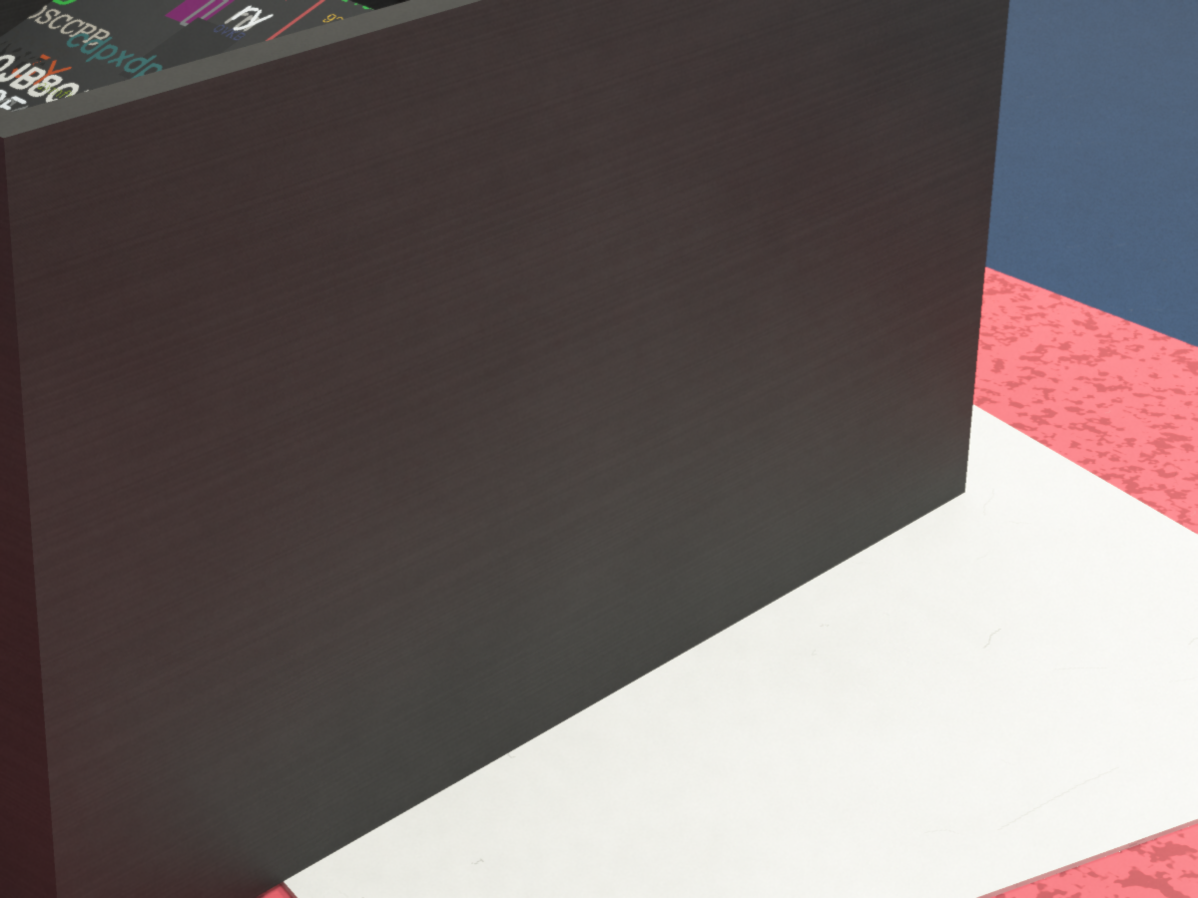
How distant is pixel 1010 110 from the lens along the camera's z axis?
3595 millimetres

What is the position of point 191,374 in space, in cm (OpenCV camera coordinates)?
(-7.2, -1.3, 49.2)

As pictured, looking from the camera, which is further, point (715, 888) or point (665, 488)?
point (665, 488)

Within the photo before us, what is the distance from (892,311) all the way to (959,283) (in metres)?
0.029

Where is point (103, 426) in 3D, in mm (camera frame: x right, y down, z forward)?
(-86, -4, 480)

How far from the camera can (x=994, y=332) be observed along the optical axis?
826 mm

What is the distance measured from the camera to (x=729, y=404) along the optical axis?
0.627 metres

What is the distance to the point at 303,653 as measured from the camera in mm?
539

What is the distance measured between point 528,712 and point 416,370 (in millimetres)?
98

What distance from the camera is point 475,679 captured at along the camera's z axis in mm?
584

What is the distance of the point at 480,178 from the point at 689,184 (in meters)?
0.068

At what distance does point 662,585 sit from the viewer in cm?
62.8

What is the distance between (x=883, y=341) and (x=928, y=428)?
3.9cm

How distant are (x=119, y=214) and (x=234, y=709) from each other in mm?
108

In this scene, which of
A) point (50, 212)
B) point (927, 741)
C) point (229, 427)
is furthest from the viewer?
point (927, 741)

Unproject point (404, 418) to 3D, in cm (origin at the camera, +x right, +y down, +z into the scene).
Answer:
(-3.8, -0.6, 54.1)

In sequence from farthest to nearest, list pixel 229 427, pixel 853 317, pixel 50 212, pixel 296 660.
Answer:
pixel 853 317 → pixel 296 660 → pixel 229 427 → pixel 50 212

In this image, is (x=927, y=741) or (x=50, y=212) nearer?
(x=50, y=212)

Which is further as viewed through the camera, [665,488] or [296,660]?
[665,488]

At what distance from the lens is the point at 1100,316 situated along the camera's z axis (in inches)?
33.07

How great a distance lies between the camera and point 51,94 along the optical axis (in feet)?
2.005

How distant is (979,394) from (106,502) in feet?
1.173

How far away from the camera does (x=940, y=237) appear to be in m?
0.677
